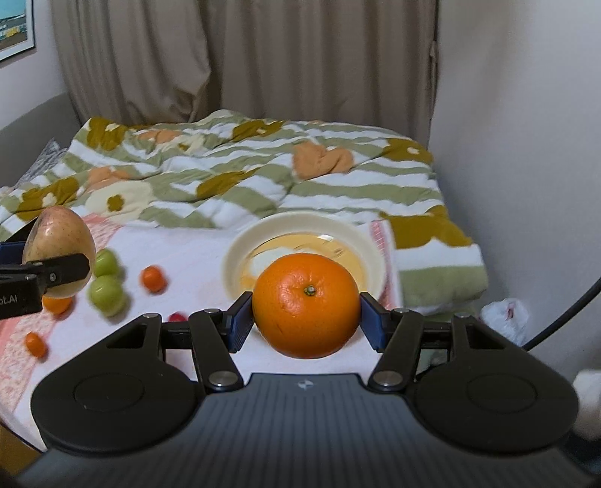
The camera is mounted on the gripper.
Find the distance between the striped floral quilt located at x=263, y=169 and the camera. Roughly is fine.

0.84 metres

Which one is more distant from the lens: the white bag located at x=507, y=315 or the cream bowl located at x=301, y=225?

the white bag

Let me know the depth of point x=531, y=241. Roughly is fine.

0.53 metres

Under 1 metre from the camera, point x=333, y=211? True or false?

true

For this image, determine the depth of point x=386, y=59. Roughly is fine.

1.15 metres

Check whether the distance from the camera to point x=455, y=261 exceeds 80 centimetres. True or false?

false

